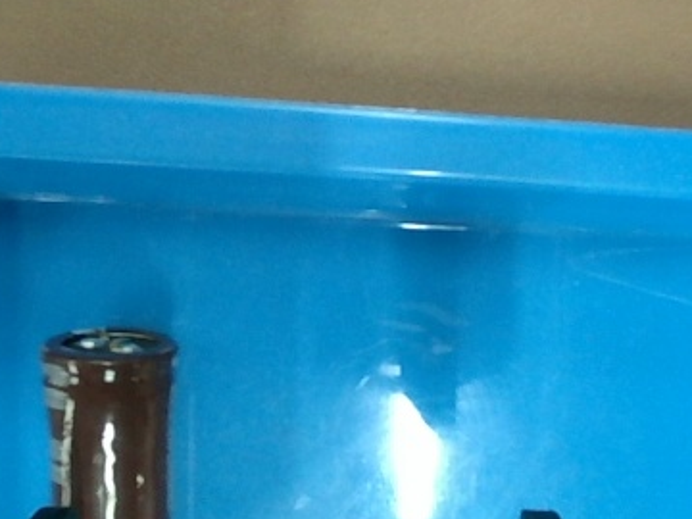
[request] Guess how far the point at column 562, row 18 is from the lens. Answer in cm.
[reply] 18.1 centimetres
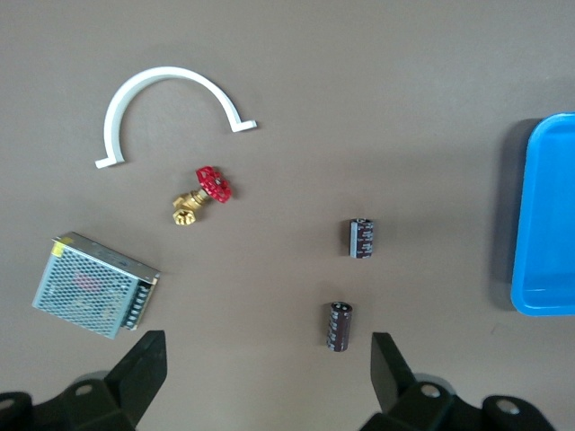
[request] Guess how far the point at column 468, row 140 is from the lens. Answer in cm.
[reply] 44.3 centimetres
